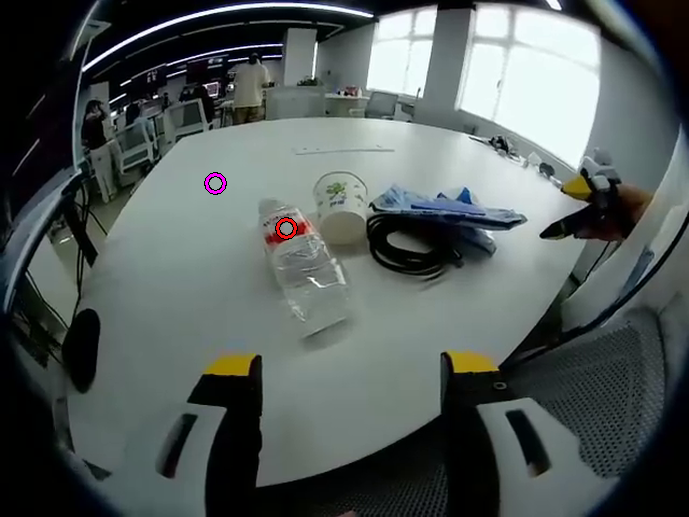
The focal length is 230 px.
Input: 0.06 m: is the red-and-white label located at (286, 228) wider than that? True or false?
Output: False.
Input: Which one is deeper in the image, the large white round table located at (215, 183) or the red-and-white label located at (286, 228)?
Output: Probably the large white round table.
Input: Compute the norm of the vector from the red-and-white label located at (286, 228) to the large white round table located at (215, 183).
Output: Estimated: 0.303 m.
